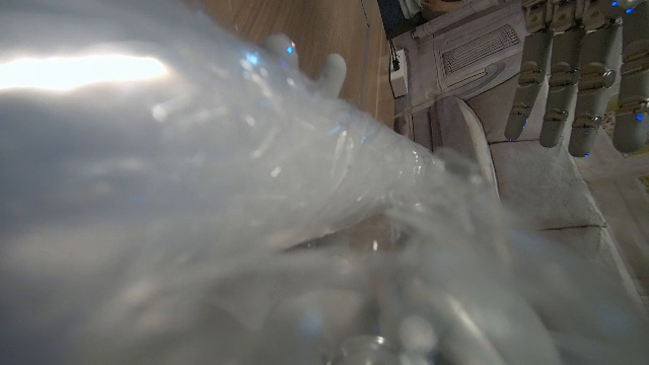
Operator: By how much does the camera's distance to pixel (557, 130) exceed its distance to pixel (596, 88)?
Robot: 3.1 cm
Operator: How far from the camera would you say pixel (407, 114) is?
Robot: 73.4 cm
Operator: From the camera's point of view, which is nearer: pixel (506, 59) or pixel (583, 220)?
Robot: pixel (583, 220)
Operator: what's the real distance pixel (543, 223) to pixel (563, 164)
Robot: 13.2 cm
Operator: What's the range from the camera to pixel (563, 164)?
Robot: 47.4 cm
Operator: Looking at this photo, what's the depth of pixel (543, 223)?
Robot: 44.9 cm
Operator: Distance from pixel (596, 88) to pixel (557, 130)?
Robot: 3.9 cm
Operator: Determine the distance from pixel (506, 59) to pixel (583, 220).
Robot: 43.3 cm
